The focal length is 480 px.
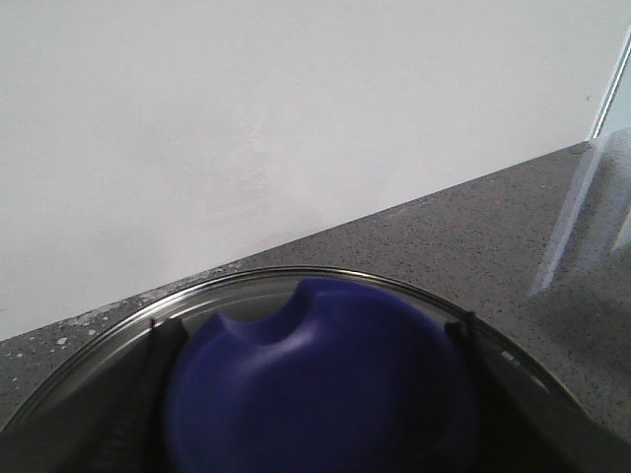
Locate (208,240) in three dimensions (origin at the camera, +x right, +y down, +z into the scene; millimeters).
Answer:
(-88, 20, 398)

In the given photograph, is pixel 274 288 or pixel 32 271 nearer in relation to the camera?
pixel 274 288

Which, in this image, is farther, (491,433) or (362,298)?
(362,298)

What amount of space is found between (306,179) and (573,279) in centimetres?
25.1

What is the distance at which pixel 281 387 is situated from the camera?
10.4 centimetres

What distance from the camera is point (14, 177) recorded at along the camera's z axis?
11.62 inches

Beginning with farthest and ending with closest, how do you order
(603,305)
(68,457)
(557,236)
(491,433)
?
(557,236) → (603,305) → (491,433) → (68,457)

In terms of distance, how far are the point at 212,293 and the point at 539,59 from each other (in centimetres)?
46.8

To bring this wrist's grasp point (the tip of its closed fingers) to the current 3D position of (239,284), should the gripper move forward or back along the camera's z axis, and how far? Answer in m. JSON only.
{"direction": "forward", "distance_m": 0.088}

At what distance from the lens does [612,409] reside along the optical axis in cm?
32.5

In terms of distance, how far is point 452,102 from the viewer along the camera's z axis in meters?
0.479

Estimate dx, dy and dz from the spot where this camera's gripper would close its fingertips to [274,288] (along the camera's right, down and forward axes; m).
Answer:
(-0.017, -0.003, 0.090)

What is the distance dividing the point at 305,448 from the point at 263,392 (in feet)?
0.046

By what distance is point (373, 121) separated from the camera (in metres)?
0.434

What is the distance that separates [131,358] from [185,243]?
307mm

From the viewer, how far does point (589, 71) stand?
1.908 ft

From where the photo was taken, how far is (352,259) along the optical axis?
0.432 m

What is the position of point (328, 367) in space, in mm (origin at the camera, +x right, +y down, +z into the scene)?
(3, 33, 108)

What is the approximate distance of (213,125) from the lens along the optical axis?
35.1 cm

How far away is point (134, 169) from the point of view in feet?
1.097

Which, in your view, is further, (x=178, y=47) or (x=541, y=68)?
(x=541, y=68)

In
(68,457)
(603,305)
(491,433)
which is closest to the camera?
(68,457)

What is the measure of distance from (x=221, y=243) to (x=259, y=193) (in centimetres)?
5.3

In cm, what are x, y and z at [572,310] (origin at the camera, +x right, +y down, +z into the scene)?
(20.9, 7.7, 40.0)

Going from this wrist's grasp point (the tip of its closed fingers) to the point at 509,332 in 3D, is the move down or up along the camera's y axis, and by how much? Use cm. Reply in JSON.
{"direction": "down", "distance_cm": 5.6}

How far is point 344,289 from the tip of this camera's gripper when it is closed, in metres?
0.017

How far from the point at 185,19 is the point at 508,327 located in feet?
1.052
